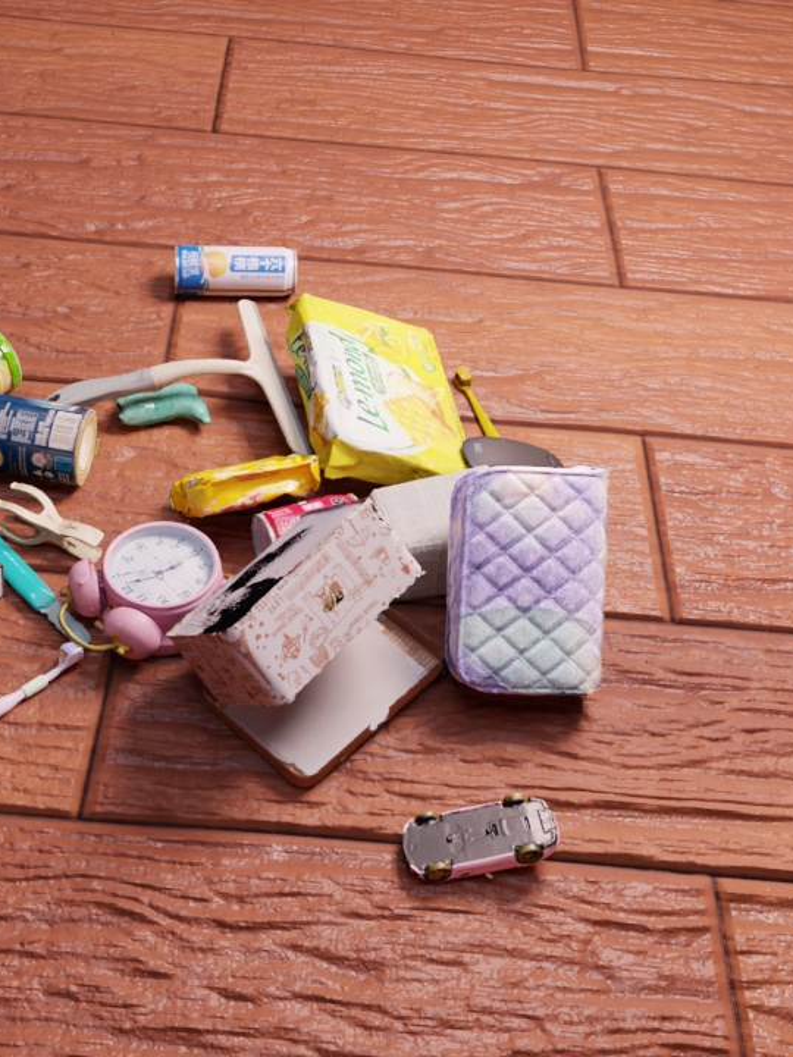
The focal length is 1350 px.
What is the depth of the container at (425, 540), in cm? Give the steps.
Edge pixels: (418, 479), (418, 599)
True size ≈ 10.9 cm
Size in pixels = 599 - 479 = 120 px
Depth = focal length × true size / size in pixels = 1350 × 10.9 / 120 = 122.6 cm
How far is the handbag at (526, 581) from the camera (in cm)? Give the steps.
Edge pixels: (526, 466), (526, 695)
True size ≈ 19.4 cm
Size in pixels = 695 - 466 = 229 px
Depth = focal length × true size / size in pixels = 1350 × 19.4 / 229 = 114.4 cm
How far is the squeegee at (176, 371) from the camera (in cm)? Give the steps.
Edge pixels: (47, 398), (311, 452)
True size ≈ 26.6 cm
Size in pixels = √((311 - 47)² + (452 - 398)²) = 269 px
Depth = focal length × true size / size in pixels = 1350 × 26.6 / 269 = 133.5 cm
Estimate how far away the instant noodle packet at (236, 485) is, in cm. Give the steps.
Edge pixels: (171, 502), (320, 470)
True size ≈ 14.1 cm
Size in pixels = √((320 - 171)² + (502 - 470)²) = 152 px
Depth = focal length × true size / size in pixels = 1350 × 14.1 / 152 = 125.2 cm
